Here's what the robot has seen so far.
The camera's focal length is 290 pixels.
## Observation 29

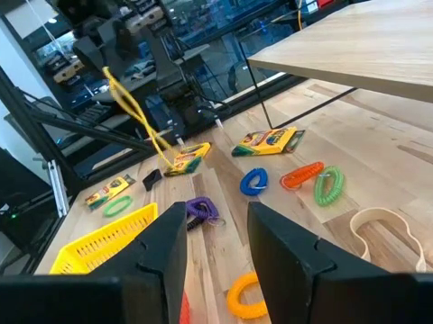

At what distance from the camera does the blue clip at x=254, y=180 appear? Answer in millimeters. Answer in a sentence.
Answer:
Seen from the camera, the blue clip at x=254, y=180 lies at a depth of 440 millimetres.
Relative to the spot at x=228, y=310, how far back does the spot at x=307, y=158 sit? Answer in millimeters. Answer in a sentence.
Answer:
The camera's distance to the spot at x=307, y=158 is greater than its distance to the spot at x=228, y=310 by 165 millimetres.
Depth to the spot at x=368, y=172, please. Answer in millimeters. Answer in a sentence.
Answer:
The depth of the spot at x=368, y=172 is 355 millimetres.
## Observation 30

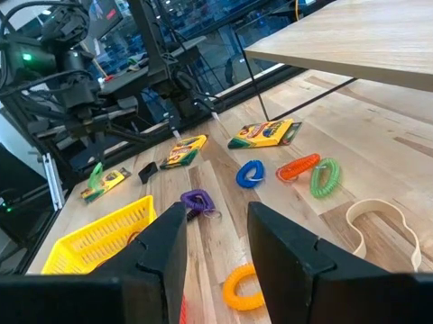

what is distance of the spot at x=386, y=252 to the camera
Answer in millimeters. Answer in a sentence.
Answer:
From the viewpoint of this photo, the spot at x=386, y=252 is 249 millimetres away.
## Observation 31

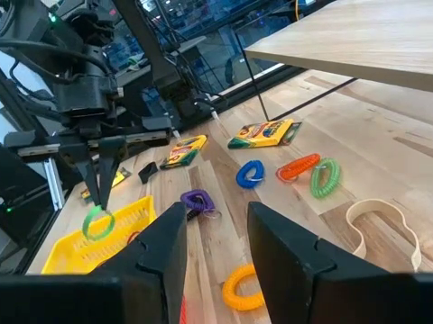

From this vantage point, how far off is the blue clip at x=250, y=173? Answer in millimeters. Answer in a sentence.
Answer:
From where the picture was taken, the blue clip at x=250, y=173 is about 439 millimetres away.
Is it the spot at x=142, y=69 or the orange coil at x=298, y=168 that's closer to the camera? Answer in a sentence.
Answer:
Of the spot at x=142, y=69 and the orange coil at x=298, y=168, the one in front from the camera's view is the orange coil at x=298, y=168.
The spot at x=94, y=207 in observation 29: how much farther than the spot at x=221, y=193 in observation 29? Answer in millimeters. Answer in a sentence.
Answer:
With the spot at x=221, y=193 in observation 29 set to zero depth, the spot at x=94, y=207 in observation 29 sits at 166 millimetres.
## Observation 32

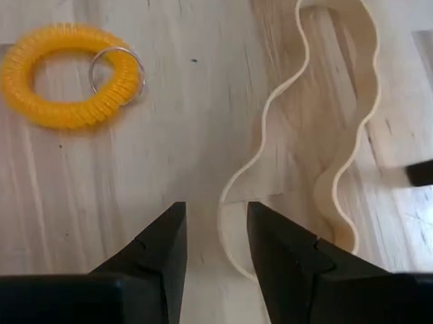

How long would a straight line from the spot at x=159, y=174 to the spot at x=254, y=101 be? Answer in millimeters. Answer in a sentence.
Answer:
The vector from the spot at x=159, y=174 to the spot at x=254, y=101 has a length of 57 millimetres.
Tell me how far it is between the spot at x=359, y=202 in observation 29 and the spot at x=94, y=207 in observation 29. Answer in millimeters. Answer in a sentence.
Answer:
The vector from the spot at x=359, y=202 in observation 29 to the spot at x=94, y=207 in observation 29 has a length of 518 millimetres.
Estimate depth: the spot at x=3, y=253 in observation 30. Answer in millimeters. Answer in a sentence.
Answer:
The spot at x=3, y=253 in observation 30 appears at a camera distance of 2648 millimetres.
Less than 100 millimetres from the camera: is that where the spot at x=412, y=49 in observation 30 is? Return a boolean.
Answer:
false
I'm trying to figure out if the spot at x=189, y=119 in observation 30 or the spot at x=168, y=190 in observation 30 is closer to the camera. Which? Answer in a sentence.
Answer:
In the depth comparison of the spot at x=189, y=119 in observation 30 and the spot at x=168, y=190 in observation 30, the closer one is the spot at x=168, y=190 in observation 30.
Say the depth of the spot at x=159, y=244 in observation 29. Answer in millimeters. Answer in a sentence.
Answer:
From where the picture was taken, the spot at x=159, y=244 in observation 29 is about 70 millimetres away.
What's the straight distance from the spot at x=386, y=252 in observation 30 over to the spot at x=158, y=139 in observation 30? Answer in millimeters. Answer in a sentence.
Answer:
In the real scene, the spot at x=386, y=252 in observation 30 and the spot at x=158, y=139 in observation 30 are separated by 592 millimetres, point to point.
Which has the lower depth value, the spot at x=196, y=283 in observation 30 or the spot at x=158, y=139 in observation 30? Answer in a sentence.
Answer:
In the depth comparison of the spot at x=196, y=283 in observation 30 and the spot at x=158, y=139 in observation 30, the closer one is the spot at x=196, y=283 in observation 30.
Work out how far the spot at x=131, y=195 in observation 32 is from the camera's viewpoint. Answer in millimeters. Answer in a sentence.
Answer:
The camera depth at the spot at x=131, y=195 in observation 32 is 121 millimetres.
